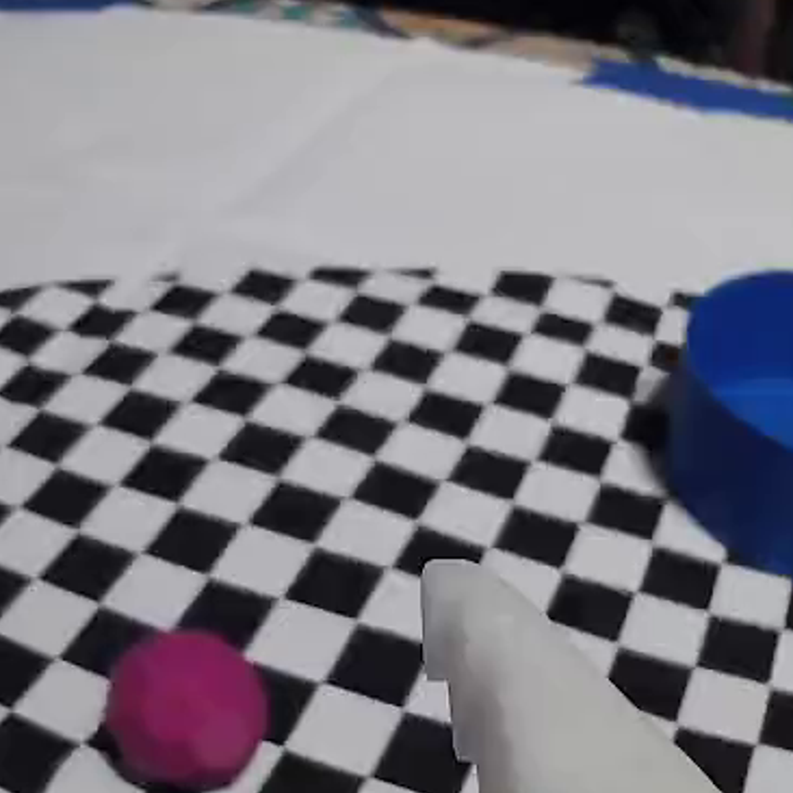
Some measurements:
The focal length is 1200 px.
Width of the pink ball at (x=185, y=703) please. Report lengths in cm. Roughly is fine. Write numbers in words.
three centimetres
